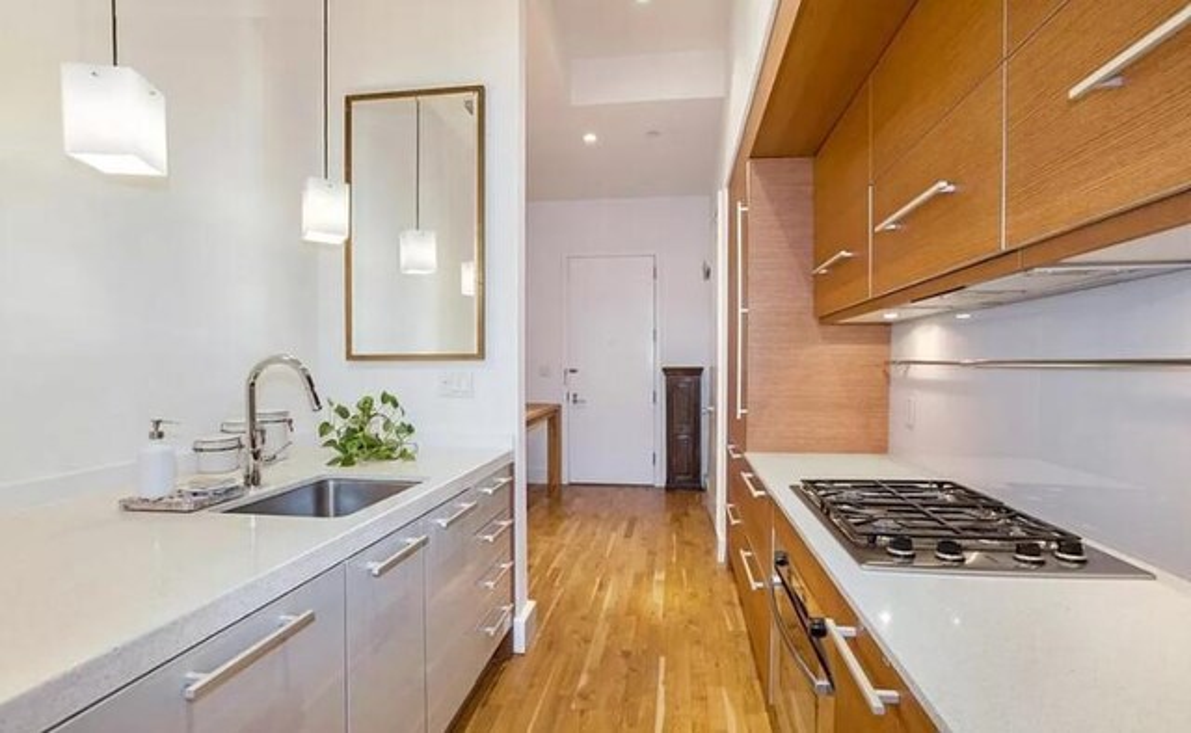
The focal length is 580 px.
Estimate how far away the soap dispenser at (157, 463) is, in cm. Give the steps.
Edges: (157, 418), (155, 499)
True span ≈ 19.1 cm
Span in the image = √((157 − 155)² + (499 − 418)²) = 81 px
Distance = focal length × true span / span in the image = 580 × 19.1 / 81 = 136.8 cm
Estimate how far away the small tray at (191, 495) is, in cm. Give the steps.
Edges: (122, 510), (247, 489)
True span ≈ 30.1 cm
Span in the image = √((247 − 122)² + (510 − 489)²) = 127 px
Distance = focal length × true span / span in the image = 580 × 30.1 / 127 = 137.5 cm
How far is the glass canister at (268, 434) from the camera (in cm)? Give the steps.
Edges: (219, 430), (294, 430)
True span ≈ 24.0 cm
Span in the image = 294 − 219 = 75 px
Distance = focal length × true span / span in the image = 580 × 24.0 / 75 = 185.6 cm
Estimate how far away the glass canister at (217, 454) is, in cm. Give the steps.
Edges: (192, 454), (242, 454)
True span ≈ 14.6 cm
Span in the image = 242 − 192 = 50 px
Distance = focal length × true span / span in the image = 580 × 14.6 / 50 = 169.4 cm
